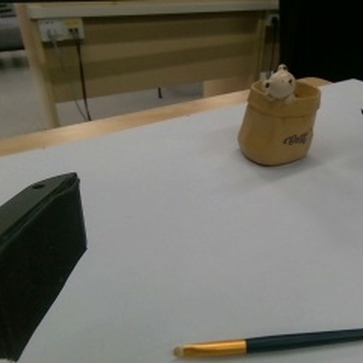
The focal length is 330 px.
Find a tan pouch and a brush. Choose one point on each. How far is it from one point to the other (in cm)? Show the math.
Tan pouch: at (278, 124), depth ≈ 33.9 cm
Brush: at (298, 342), depth ≈ 18.9 cm
Gap across the image ≈ 15.3 cm
Depth gap = 33.9 − 18.9 = 15.0 cm
Straight-line distance = √(gap across the image² + depth gap²) = √(15.3² + 15.0²) = 21.4 cm
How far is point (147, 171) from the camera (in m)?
0.351
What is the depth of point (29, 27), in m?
1.375
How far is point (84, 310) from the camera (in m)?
0.208
